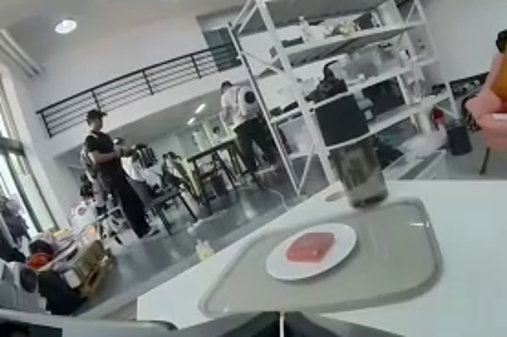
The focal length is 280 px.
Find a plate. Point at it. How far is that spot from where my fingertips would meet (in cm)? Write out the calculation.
Where the fingertips would meet: pixel (269, 307), depth: about 10.7 cm
Plate: pixel (280, 268), depth: about 43.0 cm
Forward = object depth - fingertip depth = 43.0 - 10.7 = 32.3 cm
Right of the fingertips: about -0.1 cm
Down from the fingertips: about 9.2 cm
Total distance = sqrt(forward^2 + right^2 + down^2) = sqrt(32.3^2 + (-0.1)^2 + 9.2^2) = 33.6 cm
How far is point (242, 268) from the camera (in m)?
0.51
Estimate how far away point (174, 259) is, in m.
2.31
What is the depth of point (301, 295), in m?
0.35
